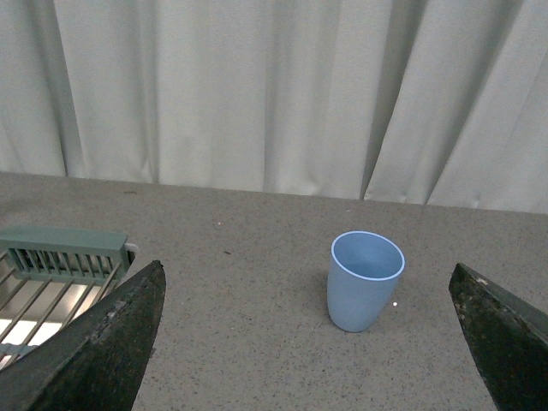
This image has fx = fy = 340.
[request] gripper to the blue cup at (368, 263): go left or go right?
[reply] right
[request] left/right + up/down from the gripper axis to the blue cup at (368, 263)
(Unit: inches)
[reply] right: 4.2; down: 7.6
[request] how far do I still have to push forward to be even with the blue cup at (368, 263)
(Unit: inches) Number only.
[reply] 9.9
